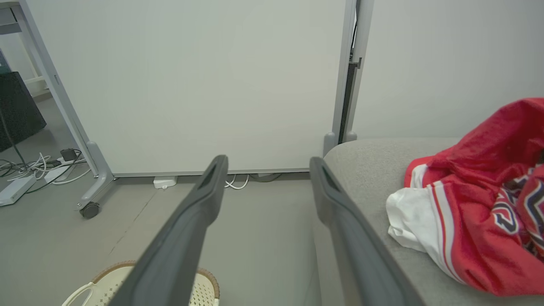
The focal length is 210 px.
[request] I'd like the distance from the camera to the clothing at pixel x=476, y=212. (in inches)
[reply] around 7.9 inches
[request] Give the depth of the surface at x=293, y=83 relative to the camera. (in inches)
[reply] around 27.1 inches
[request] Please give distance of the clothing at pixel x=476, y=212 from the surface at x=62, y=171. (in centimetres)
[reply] around 155.4 centimetres
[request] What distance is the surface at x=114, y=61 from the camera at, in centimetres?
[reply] around 65.9 centimetres
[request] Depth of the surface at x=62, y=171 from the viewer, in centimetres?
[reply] around 104.3 centimetres
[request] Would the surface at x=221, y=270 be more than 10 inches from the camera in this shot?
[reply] yes
